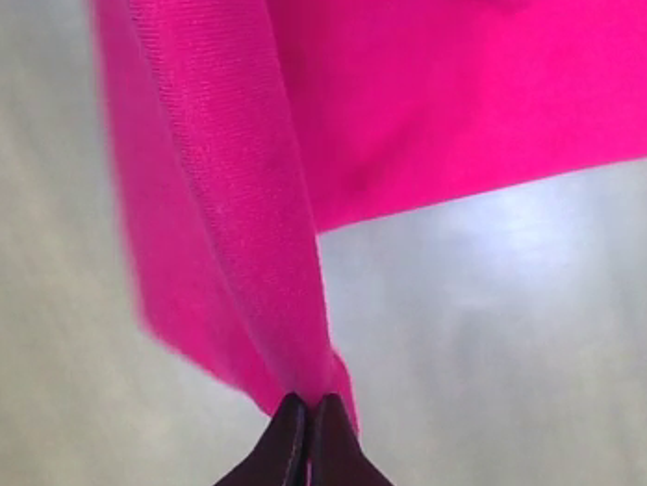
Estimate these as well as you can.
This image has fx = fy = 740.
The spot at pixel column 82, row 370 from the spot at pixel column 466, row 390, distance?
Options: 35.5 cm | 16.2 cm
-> 16.2 cm
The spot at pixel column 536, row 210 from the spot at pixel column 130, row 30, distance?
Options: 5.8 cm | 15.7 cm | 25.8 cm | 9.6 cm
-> 15.7 cm
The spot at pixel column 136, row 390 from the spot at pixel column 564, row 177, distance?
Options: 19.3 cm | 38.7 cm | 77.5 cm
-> 19.3 cm
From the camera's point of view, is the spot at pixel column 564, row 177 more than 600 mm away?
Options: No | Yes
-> No
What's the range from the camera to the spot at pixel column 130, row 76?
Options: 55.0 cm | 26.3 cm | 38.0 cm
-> 26.3 cm
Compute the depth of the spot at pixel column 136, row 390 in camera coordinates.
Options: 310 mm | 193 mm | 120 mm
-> 310 mm
